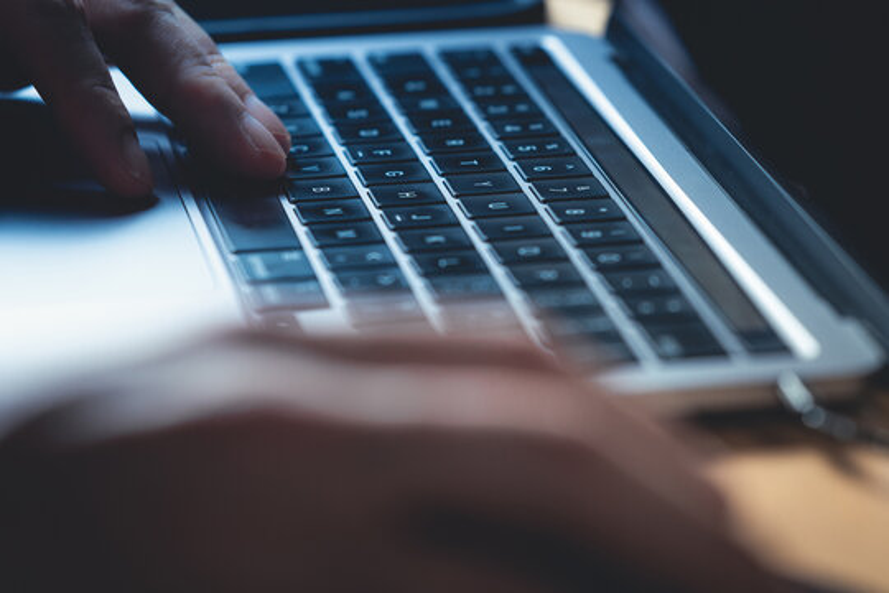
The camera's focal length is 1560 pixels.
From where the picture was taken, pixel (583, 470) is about 254 millimetres away.
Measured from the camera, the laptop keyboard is 370 millimetres away.
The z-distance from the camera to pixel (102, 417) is 255 millimetres.
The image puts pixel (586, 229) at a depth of 363 millimetres.
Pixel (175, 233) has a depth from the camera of 354 millimetres.
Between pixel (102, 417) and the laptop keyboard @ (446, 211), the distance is 135 millimetres.
